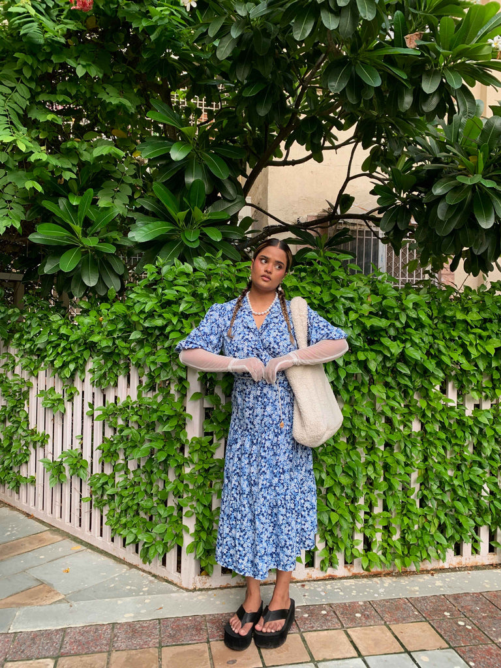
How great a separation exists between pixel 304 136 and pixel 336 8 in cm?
168

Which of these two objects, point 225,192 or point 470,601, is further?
point 225,192

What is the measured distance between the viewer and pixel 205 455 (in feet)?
9.26

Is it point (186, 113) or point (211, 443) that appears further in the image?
point (186, 113)

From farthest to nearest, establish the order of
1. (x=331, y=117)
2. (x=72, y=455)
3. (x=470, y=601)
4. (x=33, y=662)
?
1. (x=331, y=117)
2. (x=72, y=455)
3. (x=470, y=601)
4. (x=33, y=662)

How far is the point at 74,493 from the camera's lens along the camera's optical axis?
3.48 meters

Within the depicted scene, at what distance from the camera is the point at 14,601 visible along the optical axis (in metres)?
2.66

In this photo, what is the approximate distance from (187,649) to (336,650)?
68 centimetres

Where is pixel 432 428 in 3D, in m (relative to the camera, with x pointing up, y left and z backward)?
(-0.56, -1.07, -3.00)

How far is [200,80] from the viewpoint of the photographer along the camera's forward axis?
394 centimetres

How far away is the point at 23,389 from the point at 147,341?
1577 millimetres

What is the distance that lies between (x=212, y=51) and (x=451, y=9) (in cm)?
158

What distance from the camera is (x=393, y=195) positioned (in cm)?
338

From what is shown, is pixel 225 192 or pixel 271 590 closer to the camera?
pixel 271 590

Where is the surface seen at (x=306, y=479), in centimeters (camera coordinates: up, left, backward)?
(-72, -27, -250)

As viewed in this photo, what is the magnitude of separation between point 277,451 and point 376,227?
537 centimetres

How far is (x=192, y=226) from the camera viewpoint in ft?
10.9

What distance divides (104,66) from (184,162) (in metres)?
0.98

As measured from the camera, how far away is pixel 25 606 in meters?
2.62

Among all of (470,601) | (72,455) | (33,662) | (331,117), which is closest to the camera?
(33,662)

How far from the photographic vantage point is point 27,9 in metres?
3.22

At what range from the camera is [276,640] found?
234 centimetres

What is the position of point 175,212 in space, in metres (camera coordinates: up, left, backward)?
(0.78, 0.48, -3.25)
